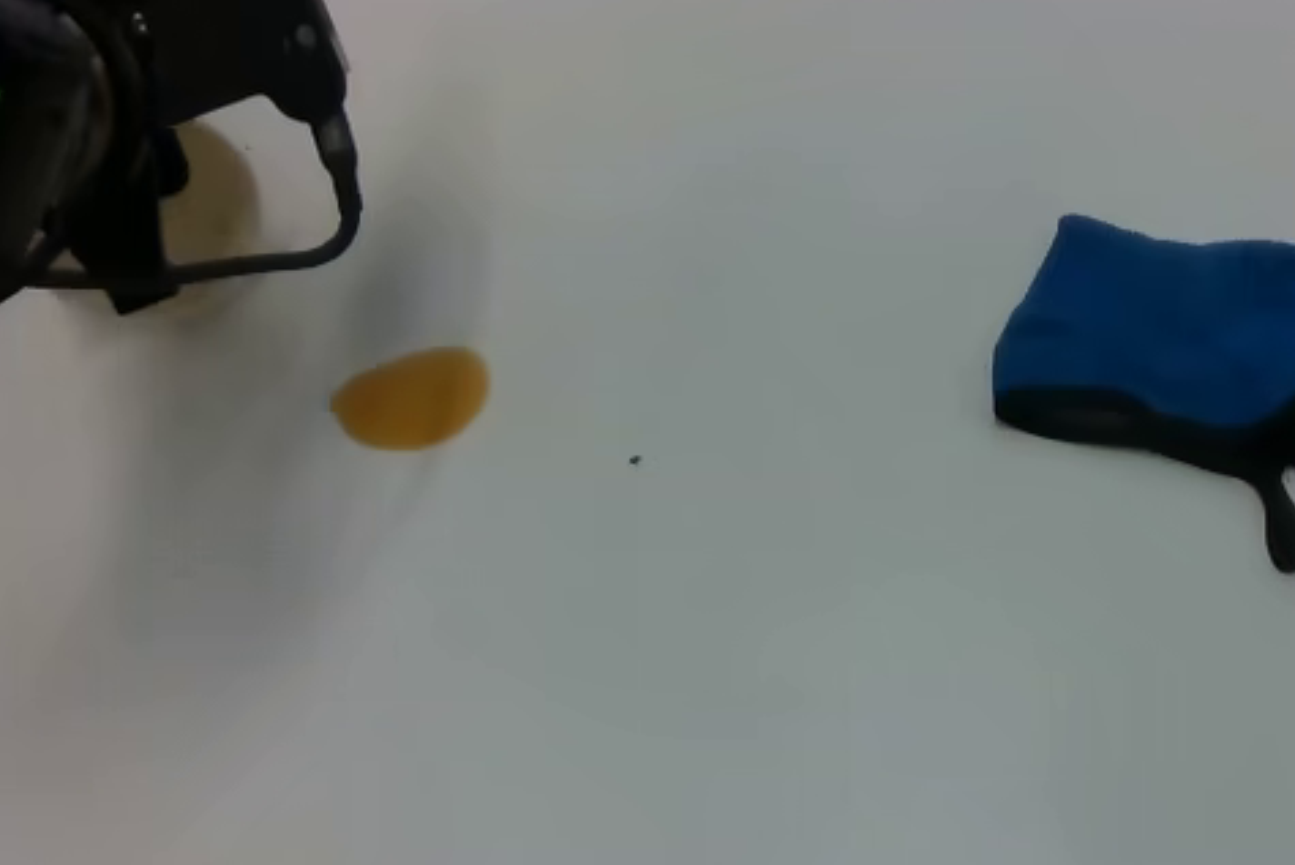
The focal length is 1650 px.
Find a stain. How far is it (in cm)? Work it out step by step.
Location: (415, 399)
Edge pixels: (344, 426), (489, 377)
Size in pixels = sqrt((489 - 344)^2 + (426 - 377)^2) = 153 px
Actual size: about 5.6 cm
Depth = focal length * actual size / size in pixels = 1650 * 5.6 / 153 = 60.4 cm
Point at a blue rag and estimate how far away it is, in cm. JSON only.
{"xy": [1203, 356], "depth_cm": 59.3}
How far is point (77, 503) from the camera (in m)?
0.610
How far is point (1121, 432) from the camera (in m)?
0.587
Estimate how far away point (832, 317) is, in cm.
63.3
